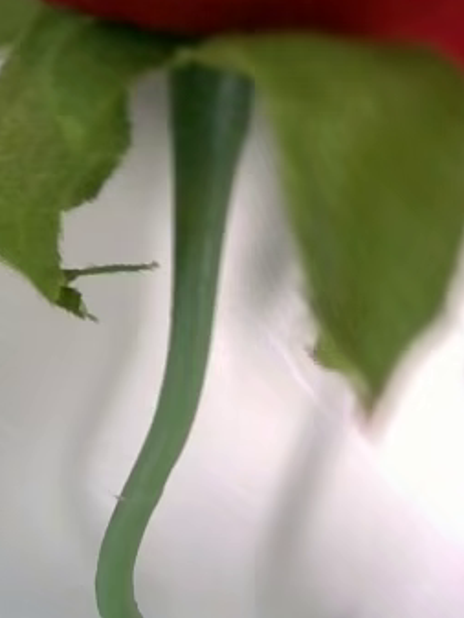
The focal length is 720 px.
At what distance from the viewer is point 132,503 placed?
112 mm

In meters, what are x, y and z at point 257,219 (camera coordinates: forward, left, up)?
(0.098, -0.003, 0.012)

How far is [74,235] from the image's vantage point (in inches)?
4.09

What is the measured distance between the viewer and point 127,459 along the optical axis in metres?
0.11

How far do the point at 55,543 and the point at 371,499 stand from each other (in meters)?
0.05

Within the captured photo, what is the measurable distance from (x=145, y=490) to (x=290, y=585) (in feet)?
0.09

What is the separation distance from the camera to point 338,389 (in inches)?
4.05

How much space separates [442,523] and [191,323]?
4.7 cm

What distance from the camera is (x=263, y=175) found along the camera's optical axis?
9.5 centimetres

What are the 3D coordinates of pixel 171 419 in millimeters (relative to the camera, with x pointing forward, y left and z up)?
(108, 9, -17)

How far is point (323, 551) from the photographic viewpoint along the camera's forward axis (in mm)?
109

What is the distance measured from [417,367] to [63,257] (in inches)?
2.08

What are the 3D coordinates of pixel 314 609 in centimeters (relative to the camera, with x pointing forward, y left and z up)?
(11.1, -1.3, -4.8)

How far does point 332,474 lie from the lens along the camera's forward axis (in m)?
0.11

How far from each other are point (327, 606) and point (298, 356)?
0.134 ft

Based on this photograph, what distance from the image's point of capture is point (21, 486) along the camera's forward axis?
0.375ft

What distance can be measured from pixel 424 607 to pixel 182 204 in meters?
0.07

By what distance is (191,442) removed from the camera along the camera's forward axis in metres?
0.11
